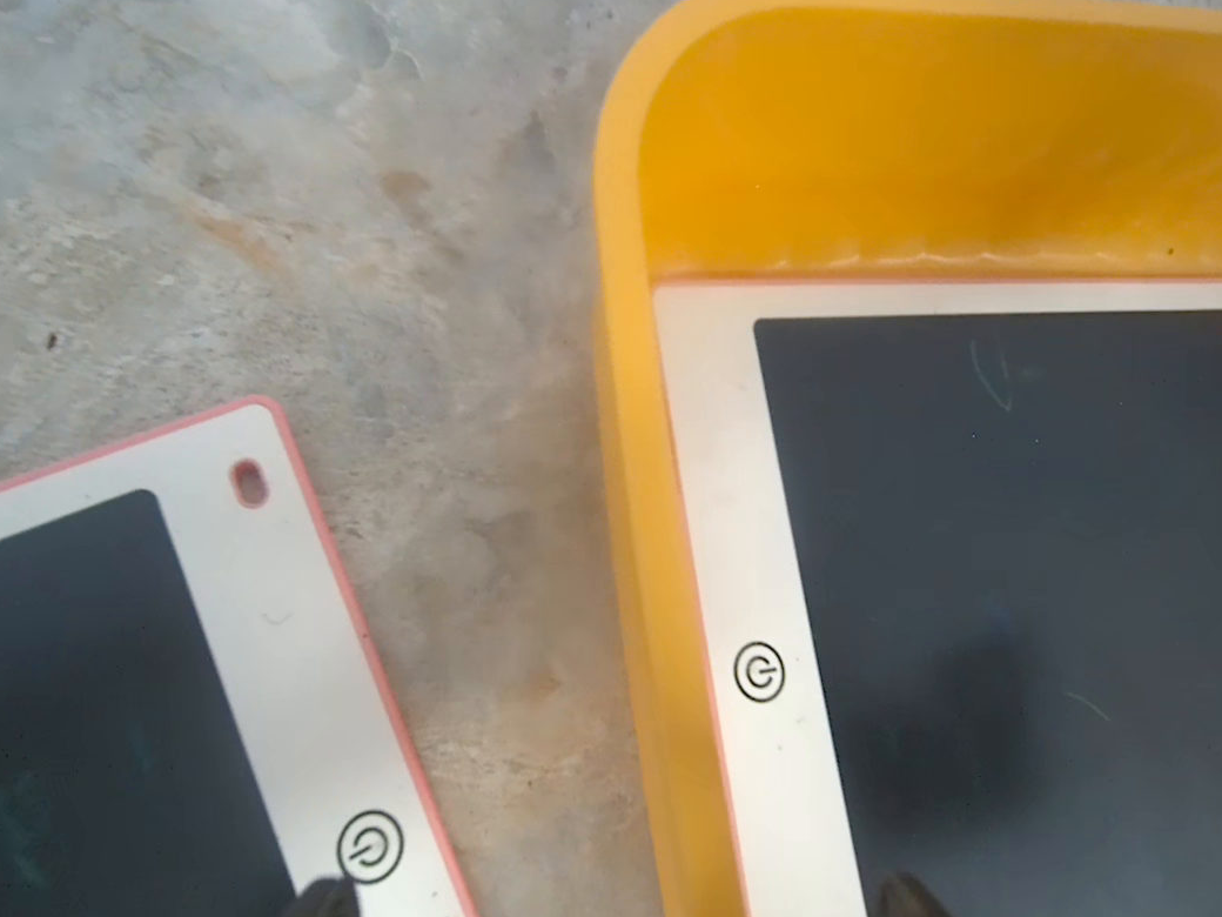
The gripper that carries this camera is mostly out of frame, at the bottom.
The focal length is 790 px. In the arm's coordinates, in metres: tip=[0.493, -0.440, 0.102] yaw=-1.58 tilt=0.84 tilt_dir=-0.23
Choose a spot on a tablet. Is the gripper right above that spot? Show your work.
Tablet: pixel (1092, 539)
Where the gripper would land: (528, 847)
Gap right in the picture ≈ 0.155 m
Gap up in the picture ≈ 0.070 m
Picture right, in the arm's axes = (cos(yaw), sin(yaw)) = (cos(-1.58), sin(-1.58)) = (-0.009, -1.000)
Picture up, in the arm's axes = (-sin(yaw), cos(yaw)) = (1.000, -0.009)
Move = gap right · picture right + gap up · picture up = 0.155 · (-0.009, -1.000) + 0.070 · (1.000, -0.009) = (0.069, -0.156) m
Goal = tip + move = (0.493, -0.440) + (0.069, -0.156) = (0.562, -0.596) m
Length of the move = √(0.069² + (-0.156)²) = 0.171 m
Lined up (within 0.02 m)? 0.171 ≥ 0.02, so no
